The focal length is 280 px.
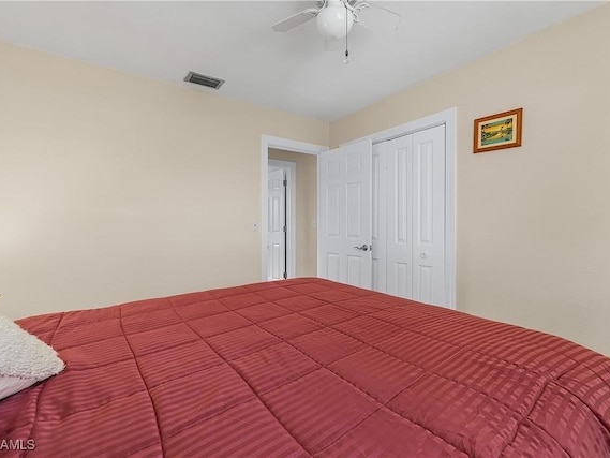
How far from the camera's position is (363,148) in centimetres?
309

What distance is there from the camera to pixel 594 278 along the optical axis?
1702 mm

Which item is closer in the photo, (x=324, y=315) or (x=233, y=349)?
(x=233, y=349)

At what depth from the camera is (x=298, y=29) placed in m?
1.89

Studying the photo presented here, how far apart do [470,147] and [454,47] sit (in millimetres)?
754

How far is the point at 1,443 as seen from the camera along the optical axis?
518 mm

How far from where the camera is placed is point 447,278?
2442mm

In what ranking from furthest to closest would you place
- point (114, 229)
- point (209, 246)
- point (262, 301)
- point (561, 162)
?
point (209, 246) > point (114, 229) > point (561, 162) > point (262, 301)

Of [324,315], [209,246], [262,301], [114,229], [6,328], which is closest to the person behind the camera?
[6,328]

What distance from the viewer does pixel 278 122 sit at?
10.8ft

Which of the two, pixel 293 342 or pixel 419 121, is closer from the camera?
pixel 293 342

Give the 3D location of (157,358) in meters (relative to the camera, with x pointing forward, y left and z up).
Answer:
(0.88, 0.46, -0.41)

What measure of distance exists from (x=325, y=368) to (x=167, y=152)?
2.50 m

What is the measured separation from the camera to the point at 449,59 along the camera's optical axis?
2.24 m

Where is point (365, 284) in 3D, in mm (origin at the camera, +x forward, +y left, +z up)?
(3027, -645, -601)

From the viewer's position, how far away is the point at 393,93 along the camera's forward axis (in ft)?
9.36

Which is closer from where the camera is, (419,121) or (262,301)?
(262,301)

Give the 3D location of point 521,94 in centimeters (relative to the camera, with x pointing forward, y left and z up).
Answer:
(200, -154, 95)

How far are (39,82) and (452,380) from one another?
3129 millimetres

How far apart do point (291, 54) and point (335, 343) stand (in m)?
2.13

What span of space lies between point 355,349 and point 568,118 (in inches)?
81.0

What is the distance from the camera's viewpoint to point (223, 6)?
5.49 feet

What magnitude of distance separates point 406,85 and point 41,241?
335cm
